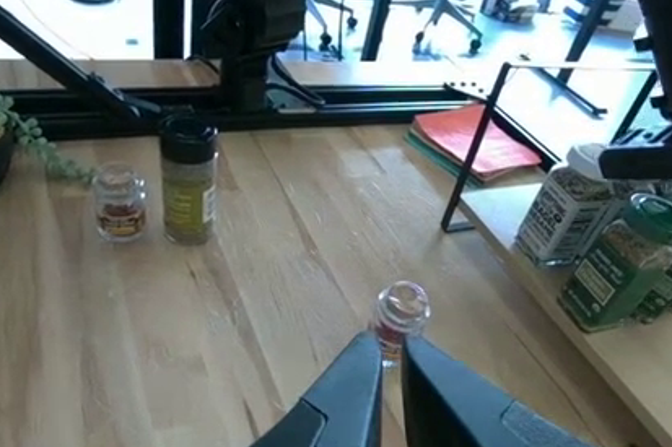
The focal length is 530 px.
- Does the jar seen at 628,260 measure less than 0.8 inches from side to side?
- No.
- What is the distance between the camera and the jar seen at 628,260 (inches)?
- 14.8 inches.
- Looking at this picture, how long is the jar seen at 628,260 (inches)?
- 4.5 inches.
